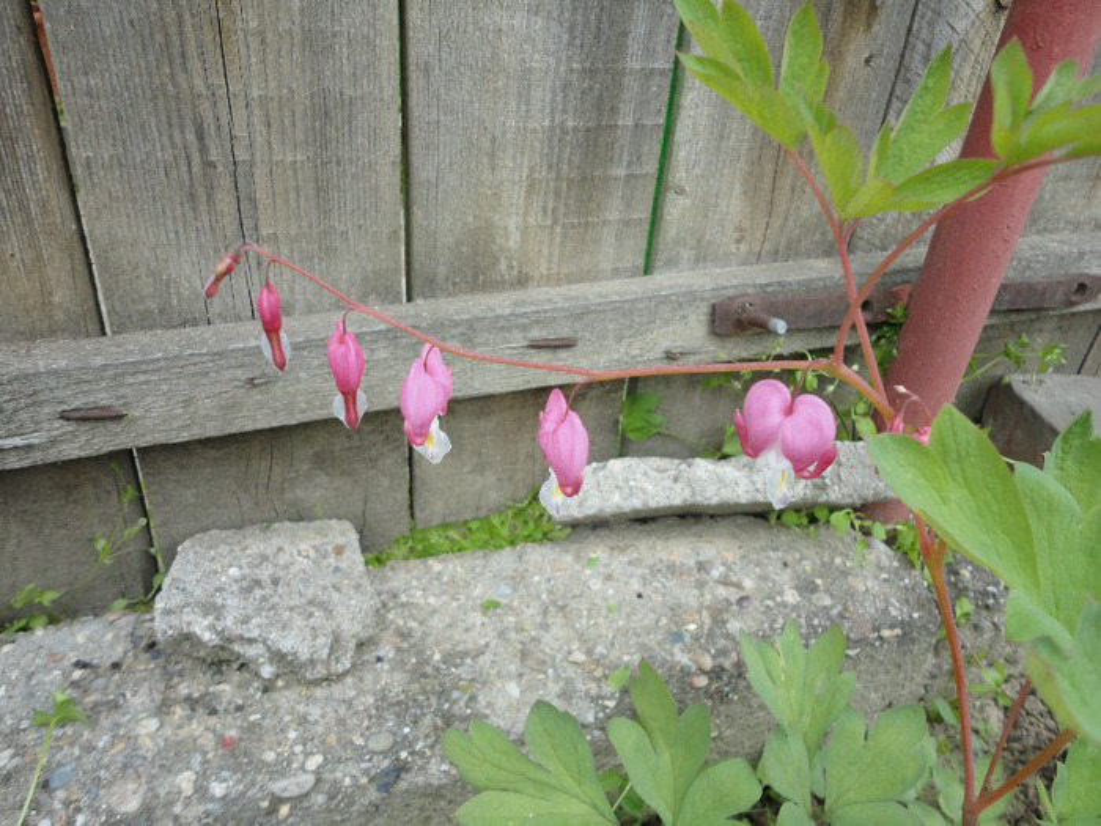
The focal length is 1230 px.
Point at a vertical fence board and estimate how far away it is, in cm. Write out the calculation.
Position in the image: (283, 482)
Endpoints: (148, 491), (403, 472)
Size in the image = sqrt((403 - 148)**2 + (491 - 472)**2) = 256 px
True size ~ 13.0 cm
Depth = focal length * true size / size in the image = 1230 * 13.0 / 256 = 62.5 cm
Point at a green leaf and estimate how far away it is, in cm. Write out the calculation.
Position in the image: (963, 494)
Endpoints: (889, 433), (1037, 587)
Size in the image = sqrt((1037 - 889)**2 + (587 - 433)**2) = 214 px
True size ~ 6.4 cm
Depth = focal length * true size / size in the image = 1230 * 6.4 / 214 = 36.8 cm
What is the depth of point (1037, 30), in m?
0.56
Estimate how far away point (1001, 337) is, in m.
0.75
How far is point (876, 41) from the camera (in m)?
0.61
